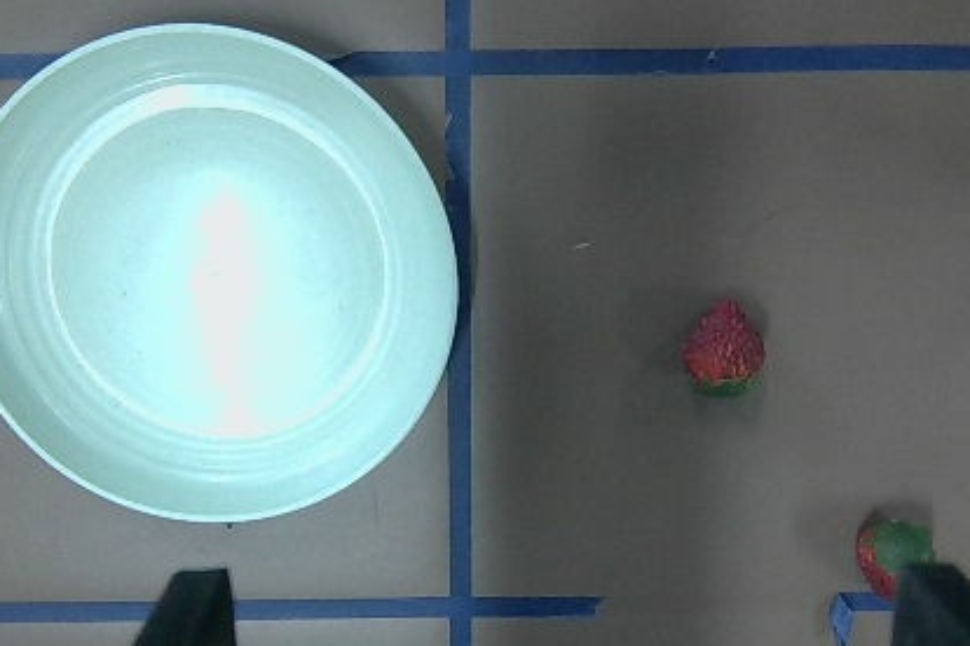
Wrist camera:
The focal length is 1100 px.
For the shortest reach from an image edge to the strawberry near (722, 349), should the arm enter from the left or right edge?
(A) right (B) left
A
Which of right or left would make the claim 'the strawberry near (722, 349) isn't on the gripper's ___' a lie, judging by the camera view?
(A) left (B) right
B
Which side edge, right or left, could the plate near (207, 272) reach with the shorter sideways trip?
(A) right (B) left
B
